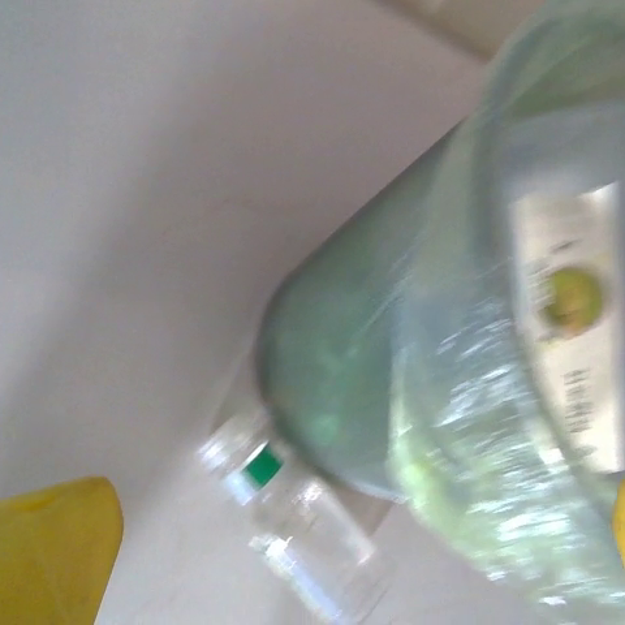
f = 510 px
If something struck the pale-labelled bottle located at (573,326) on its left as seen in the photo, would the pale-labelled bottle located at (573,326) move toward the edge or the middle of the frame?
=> the edge
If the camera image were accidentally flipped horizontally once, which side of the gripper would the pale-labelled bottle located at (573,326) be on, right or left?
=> left
